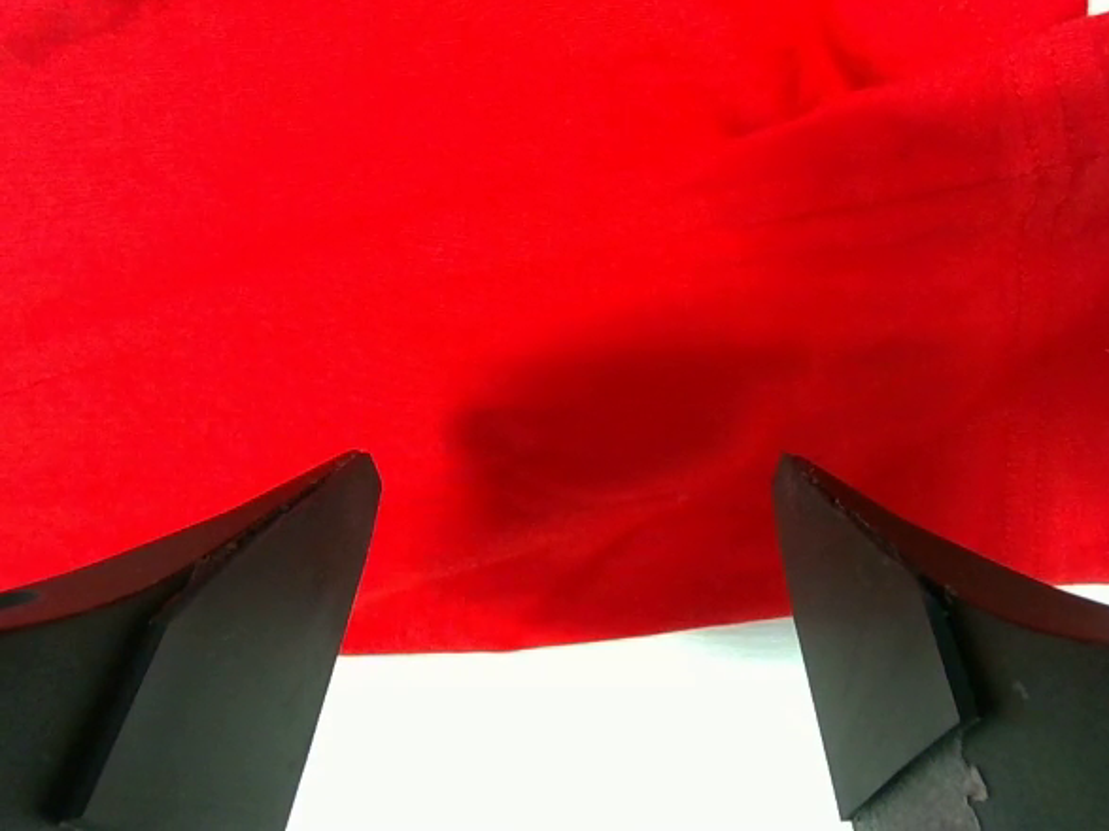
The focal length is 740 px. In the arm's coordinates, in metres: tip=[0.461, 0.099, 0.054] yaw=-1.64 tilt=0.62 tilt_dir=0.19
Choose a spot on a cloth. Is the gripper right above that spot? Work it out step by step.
Cloth: at (577, 221)
Where the gripper would land: (606, 415)
Gap right in the image ~ -0.007 m
Gap up in the image ~ 0.047 m
Image right, in the arm's axes = (cos(yaw), sin(yaw)) = (cos(-1.64), sin(-1.64)) = (-0.069, -0.998)
Image up, in the arm's axes = (-sin(yaw), cos(yaw)) = (0.998, -0.069)
Move = gap right * image right + gap up * image up = -0.007 * (-0.069, -0.998) + 0.047 * (0.998, -0.069) = (0.047, 0.004) m
New position = tip + move = (0.461, 0.099) + (0.047, 0.004) = (0.508, 0.103) m
Distance to move = sqrt(0.047**2 + 0.004**2) = 0.047 m
Lined up (within 0.02 m)? 0.047 >= 0.02, so no
